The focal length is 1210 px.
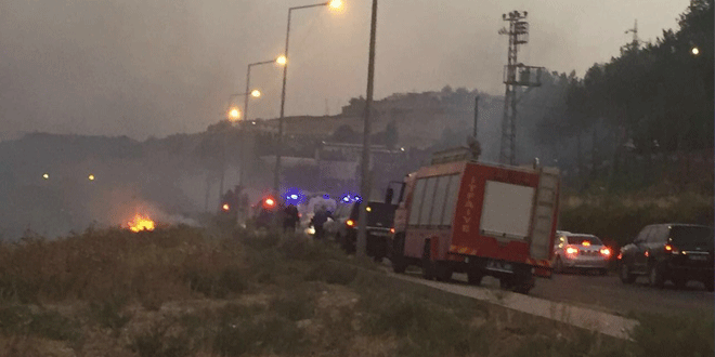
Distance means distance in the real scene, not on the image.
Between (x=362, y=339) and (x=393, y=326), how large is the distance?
69cm

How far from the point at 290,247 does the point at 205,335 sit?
64.4ft

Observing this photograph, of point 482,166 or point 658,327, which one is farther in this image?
point 482,166

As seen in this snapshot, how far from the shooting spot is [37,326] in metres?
12.9

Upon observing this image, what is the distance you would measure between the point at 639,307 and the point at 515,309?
7.30 meters

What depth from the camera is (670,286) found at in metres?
33.4

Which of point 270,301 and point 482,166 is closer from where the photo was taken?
point 270,301

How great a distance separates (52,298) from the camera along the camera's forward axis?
17797 mm

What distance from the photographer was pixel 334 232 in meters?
42.0

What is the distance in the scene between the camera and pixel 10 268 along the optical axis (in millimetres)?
18516

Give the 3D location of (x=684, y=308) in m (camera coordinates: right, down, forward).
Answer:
(6.06, 2.42, 22.50)

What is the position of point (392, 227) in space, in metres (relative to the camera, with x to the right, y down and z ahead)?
(1.01, 1.42, 34.84)

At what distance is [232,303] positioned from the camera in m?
17.6

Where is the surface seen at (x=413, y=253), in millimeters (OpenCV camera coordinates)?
(1344, 1813, 29188)

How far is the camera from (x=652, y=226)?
33250 mm

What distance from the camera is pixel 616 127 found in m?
71.0

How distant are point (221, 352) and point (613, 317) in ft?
21.9

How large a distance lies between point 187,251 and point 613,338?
39.8 feet

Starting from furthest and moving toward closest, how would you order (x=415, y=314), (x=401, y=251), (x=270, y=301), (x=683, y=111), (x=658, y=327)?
(x=683, y=111) > (x=401, y=251) > (x=270, y=301) > (x=415, y=314) > (x=658, y=327)

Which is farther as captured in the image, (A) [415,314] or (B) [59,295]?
(B) [59,295]

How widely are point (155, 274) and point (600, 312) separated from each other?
7.16m

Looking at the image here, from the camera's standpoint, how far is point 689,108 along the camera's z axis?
6172 centimetres

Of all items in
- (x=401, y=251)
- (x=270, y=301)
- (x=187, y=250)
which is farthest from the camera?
(x=401, y=251)
